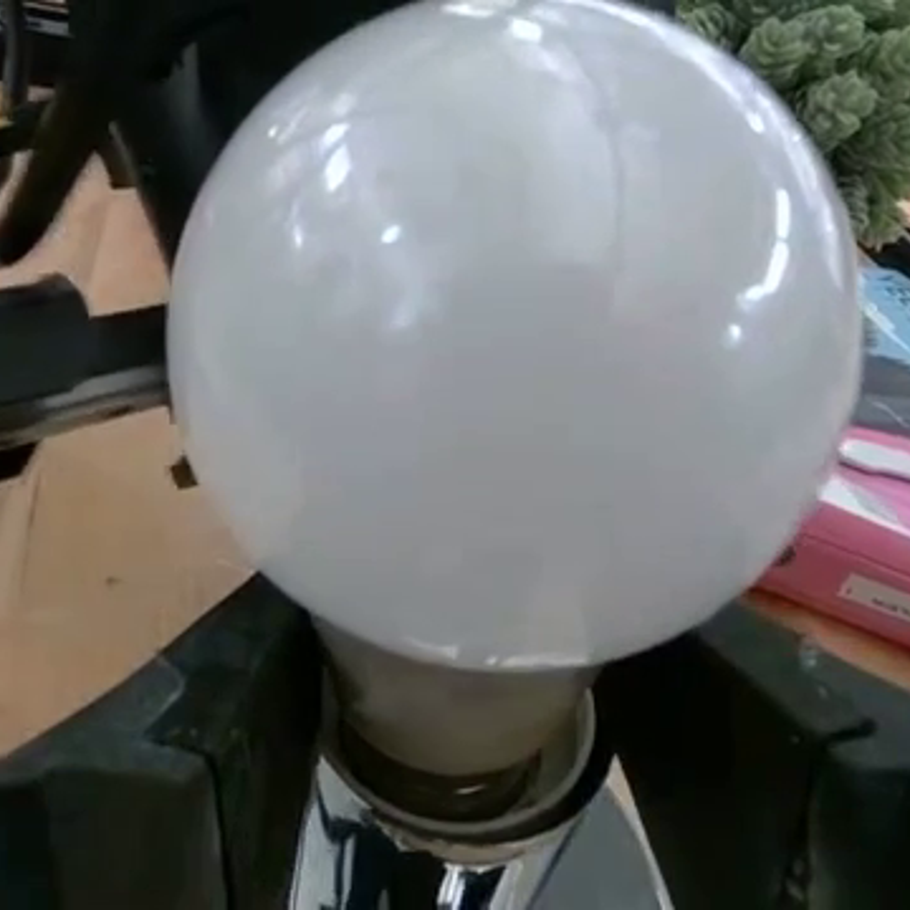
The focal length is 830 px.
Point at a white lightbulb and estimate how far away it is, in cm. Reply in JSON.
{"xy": [514, 314], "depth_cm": 5.5}
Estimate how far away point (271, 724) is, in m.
0.079
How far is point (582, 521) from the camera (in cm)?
5.8
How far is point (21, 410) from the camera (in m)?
0.121
